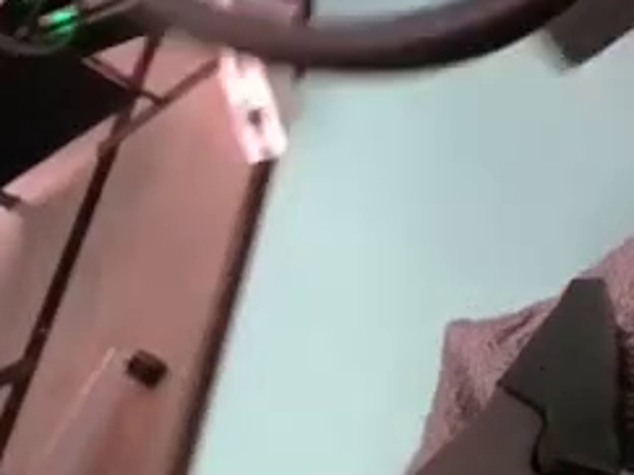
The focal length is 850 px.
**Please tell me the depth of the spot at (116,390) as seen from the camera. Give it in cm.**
171.5 cm

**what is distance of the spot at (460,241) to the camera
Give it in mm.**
279 mm

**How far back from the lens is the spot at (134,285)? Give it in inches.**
73.2 in

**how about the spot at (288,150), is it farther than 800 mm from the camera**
no

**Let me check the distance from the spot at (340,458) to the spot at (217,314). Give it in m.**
0.089 m

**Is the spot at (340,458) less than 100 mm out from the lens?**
no

